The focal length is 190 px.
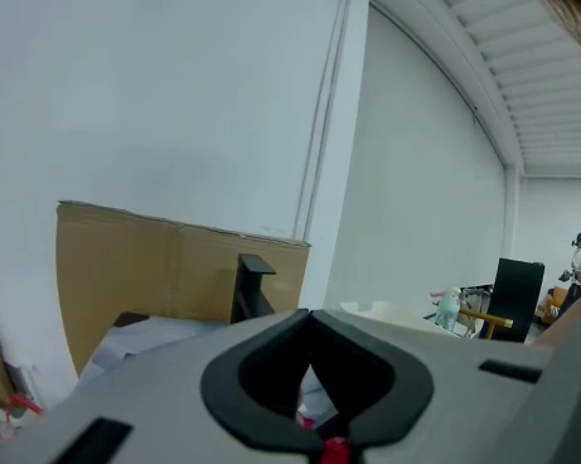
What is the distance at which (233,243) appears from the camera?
42.6cm

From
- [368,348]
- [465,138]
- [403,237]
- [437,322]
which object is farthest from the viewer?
[465,138]

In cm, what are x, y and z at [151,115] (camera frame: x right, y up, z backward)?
(-32.9, 26.2, -34.7)

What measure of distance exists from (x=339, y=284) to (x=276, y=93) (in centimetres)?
77.5

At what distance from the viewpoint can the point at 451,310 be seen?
51.8 cm

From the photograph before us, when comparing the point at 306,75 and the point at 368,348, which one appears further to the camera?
the point at 306,75

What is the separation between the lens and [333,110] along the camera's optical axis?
1.581 ft

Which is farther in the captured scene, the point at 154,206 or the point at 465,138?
the point at 465,138

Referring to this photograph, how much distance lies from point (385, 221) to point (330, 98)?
25.75 inches

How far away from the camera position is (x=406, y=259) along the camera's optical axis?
1013 mm

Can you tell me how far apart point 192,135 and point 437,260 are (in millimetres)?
1622

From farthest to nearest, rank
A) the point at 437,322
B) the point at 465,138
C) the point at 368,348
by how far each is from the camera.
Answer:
the point at 465,138, the point at 437,322, the point at 368,348

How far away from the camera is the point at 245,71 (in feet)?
1.333

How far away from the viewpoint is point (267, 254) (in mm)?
455

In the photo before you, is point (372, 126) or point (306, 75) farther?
point (372, 126)

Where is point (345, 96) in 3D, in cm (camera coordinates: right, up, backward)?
(16.6, 42.3, -49.1)

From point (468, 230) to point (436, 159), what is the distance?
94.0 centimetres

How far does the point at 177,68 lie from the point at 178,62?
2.0 centimetres

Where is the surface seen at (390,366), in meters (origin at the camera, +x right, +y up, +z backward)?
(0.033, -0.047, -0.053)

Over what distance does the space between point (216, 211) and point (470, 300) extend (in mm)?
2277

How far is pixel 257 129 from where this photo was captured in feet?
1.455

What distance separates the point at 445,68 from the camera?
3.380 feet

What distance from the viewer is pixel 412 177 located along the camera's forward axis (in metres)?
0.954
